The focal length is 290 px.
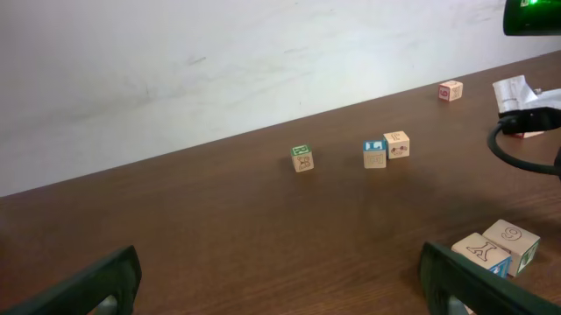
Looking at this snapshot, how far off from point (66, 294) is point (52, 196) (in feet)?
2.118

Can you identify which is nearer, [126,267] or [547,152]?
[126,267]

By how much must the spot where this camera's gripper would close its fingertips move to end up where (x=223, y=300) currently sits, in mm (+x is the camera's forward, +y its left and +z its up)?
(185, 56, -107)

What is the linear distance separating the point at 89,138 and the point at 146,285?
0.394 metres

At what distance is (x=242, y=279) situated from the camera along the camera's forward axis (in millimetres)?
298

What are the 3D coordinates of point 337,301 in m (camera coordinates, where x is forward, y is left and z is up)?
(0.255, -0.050, -0.129)

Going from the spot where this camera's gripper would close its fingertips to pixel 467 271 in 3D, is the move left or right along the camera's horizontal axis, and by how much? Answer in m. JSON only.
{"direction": "right", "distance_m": 0.050}

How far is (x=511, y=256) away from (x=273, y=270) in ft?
0.693

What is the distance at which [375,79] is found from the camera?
62.8 cm

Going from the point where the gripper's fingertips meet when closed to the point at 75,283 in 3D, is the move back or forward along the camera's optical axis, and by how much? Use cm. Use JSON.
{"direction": "back", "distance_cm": 2.8}

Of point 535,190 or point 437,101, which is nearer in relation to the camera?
point 535,190

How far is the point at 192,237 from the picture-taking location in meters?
0.371

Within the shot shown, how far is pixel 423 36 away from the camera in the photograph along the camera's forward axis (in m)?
0.603

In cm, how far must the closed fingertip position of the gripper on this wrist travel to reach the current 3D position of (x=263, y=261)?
23.3

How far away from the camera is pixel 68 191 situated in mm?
565

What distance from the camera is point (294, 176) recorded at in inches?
17.54

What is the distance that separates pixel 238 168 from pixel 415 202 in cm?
28.9

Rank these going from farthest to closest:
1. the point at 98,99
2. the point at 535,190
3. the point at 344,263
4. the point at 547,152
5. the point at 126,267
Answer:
the point at 98,99 → the point at 547,152 → the point at 535,190 → the point at 344,263 → the point at 126,267

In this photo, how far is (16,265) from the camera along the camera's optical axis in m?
0.397

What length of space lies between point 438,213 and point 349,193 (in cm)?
10.9

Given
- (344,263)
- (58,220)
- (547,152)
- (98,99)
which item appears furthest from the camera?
(98,99)

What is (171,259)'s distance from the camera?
345 mm

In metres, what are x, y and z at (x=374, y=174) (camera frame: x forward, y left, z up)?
(0.408, -0.134, -0.023)

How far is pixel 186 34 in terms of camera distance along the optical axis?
20.49 inches

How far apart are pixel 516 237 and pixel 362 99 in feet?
1.490

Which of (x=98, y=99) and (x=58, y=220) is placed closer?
(x=58, y=220)

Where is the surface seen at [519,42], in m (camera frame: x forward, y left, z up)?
(0.653, -0.551, 0.269)
